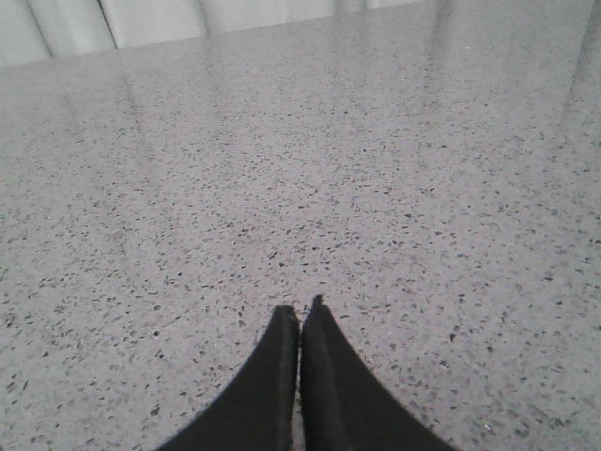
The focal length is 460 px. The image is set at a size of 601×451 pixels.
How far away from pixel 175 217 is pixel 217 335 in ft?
0.279

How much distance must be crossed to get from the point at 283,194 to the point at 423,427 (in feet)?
0.601

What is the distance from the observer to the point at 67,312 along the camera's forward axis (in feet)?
0.621

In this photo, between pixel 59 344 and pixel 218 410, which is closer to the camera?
pixel 218 410

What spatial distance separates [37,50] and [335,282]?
49.0cm

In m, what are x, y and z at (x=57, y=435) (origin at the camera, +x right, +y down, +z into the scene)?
(-0.076, 0.071, 0.146)

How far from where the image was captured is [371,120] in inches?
12.15

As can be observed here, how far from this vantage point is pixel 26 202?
0.871ft

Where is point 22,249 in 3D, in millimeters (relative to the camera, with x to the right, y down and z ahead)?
(-136, 21, 228)

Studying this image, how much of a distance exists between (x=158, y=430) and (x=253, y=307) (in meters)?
0.054

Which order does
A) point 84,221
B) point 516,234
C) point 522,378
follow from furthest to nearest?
1. point 84,221
2. point 516,234
3. point 522,378

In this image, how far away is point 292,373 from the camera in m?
0.082

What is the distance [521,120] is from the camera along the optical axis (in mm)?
288

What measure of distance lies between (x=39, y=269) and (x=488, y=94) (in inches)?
11.60

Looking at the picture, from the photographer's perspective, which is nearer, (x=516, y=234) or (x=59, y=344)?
(x=59, y=344)

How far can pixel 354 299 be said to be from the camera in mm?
179

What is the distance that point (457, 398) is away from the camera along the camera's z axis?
0.143 meters

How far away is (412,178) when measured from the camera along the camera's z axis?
0.245m

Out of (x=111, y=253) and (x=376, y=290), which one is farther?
(x=111, y=253)

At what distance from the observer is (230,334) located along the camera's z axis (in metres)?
0.171

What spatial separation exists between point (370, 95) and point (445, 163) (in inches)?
4.38

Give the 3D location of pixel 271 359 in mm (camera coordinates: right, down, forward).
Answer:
(-5, 28, 86)

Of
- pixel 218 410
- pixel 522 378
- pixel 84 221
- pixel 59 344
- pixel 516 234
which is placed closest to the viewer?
pixel 218 410
